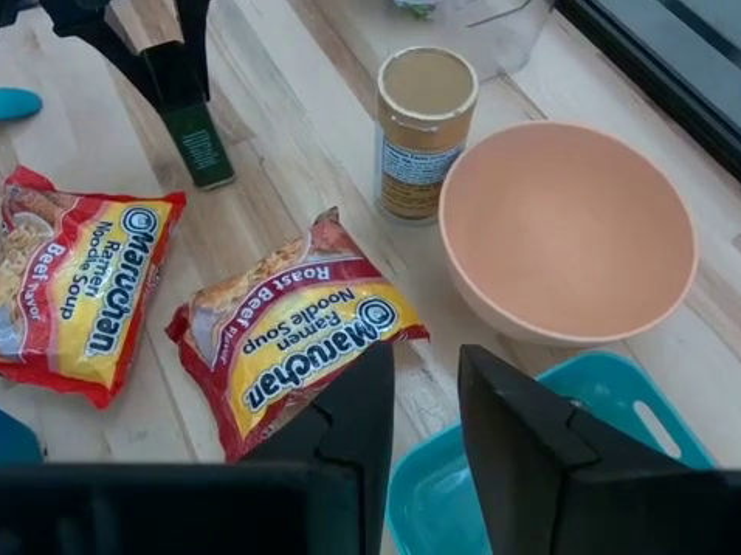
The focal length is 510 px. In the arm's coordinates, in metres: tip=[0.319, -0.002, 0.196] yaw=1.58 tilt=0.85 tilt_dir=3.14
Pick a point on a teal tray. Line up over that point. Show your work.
Teal tray: at (434, 510)
Spot straight below the gripper: (398, 464)
Error right in the image ≈ 0.022 m
Error up in the image ≈ -0.018 m
Image right, in the arm's axes = (cos(yaw), sin(yaw)) = (cos(1.58), sin(1.58)) = (-0.009, 1.000)
Image up, in the arm's axes = (-sin(yaw), cos(yaw)) = (-1.000, -0.009)
Move = error right × image right + error up × image up = 0.022 × (-0.009, 1.000) + (-0.018) × (-1.000, -0.009) = (0.018, 0.022) m
Target = tip + move = (0.319, -0.002) + (0.018, 0.022) = (0.337, 0.020) m
Length of the move = √(0.018² + 0.022²) = 0.028 m
Already lined up (within 0.02 m)? 0.028 ≥ 0.02, so no
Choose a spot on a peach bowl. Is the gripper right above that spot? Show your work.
Peach bowl: at (569, 234)
Spot straight below the gripper: (398, 464)
Error right in the image ≈ 0.123 m
Error up in the image ≈ 0.156 m
Image right, in the arm's axes = (cos(yaw), sin(yaw)) = (cos(1.58), sin(1.58)) = (-0.009, 1.000)
Image up, in the arm's axes = (-sin(yaw), cos(yaw)) = (-1.000, -0.009)
Move = error right × image right + error up × image up = 0.123 × (-0.009, 1.000) + 0.156 × (-1.000, -0.009) = (-0.157, 0.122) m
Target = tip + move = (0.319, -0.002) + (-0.157, 0.122) = (0.162, 0.120) m
Length of the move = √((-0.157)² + 0.122²) = 0.199 m
Lined up (within 0.02 m)? 0.199 ≥ 0.02, so no
